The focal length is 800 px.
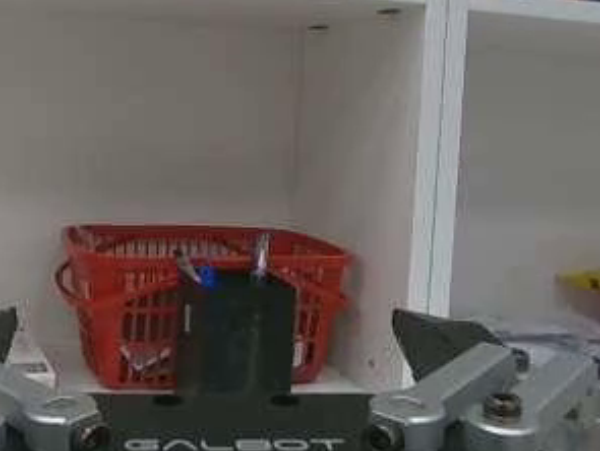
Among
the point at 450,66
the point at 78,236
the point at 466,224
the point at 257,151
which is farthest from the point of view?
the point at 466,224

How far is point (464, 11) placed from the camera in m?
0.646

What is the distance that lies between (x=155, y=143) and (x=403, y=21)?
0.283 meters

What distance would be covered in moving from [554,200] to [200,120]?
45.0 centimetres

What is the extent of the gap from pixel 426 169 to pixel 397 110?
5.8 cm

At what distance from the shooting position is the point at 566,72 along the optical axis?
39.08 inches

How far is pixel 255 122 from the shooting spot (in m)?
0.845

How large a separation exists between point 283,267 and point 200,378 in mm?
133

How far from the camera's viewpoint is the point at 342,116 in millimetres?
764

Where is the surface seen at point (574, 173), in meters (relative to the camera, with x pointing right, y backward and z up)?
(0.324, -1.016, 0.065)

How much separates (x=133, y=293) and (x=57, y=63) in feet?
0.876

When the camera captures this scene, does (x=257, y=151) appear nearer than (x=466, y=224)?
Yes

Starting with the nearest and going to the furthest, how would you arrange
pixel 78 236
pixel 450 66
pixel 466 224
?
1. pixel 450 66
2. pixel 78 236
3. pixel 466 224

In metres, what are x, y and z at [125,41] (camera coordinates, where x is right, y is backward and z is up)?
(-0.175, -0.774, 0.185)

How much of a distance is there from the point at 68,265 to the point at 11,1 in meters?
0.259

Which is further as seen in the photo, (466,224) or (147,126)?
(466,224)

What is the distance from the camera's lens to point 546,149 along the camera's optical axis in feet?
3.266

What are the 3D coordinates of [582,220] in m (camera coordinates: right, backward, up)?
(0.335, -1.031, 0.010)

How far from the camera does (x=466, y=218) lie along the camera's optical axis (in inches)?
38.02

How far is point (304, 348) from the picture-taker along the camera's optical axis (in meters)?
0.711

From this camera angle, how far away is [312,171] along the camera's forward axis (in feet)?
2.711

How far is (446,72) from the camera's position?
0.649 m
